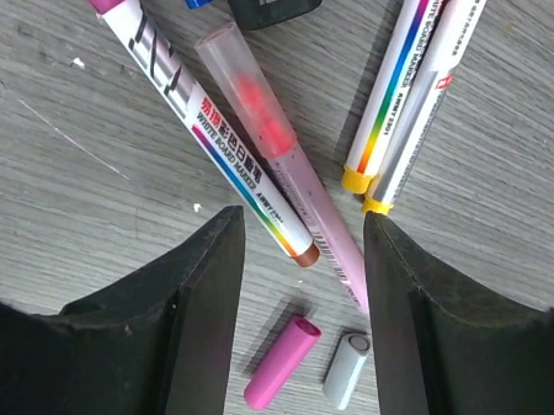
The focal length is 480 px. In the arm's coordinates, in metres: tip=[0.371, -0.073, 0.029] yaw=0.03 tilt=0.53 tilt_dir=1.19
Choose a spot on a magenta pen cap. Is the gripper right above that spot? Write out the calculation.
Magenta pen cap: pixel (299, 335)
Where the gripper would land: (299, 213)
Gap right in the picture ≈ 0.000 m
Gap up in the picture ≈ -0.051 m
Picture right, in the arm's axes = (cos(yaw), sin(yaw)) = (cos(0.03), sin(0.03)) = (1.000, 0.030)
Picture up, in the arm's axes = (-sin(yaw), cos(yaw)) = (-0.030, 1.000)
Move = gap right × picture right + gap up × picture up = 0.000 × (1.000, 0.030) + (-0.051) × (-0.030, 1.000) = (0.002, -0.051) m
Goal = tip + move = (0.371, -0.073) + (0.002, -0.051) = (0.373, -0.124) m
Distance to move = √(0.002² + (-0.051)²) = 0.051 m
Lined up (within 0.02 m)? 0.051 ≥ 0.02, so no
